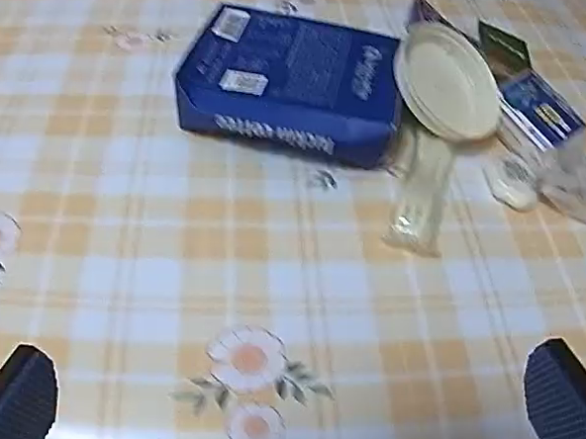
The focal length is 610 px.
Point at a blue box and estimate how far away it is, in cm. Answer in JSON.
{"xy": [270, 78], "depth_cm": 41.3}
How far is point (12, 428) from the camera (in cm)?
8.8
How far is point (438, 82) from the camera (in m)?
0.429
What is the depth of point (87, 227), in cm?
35.3
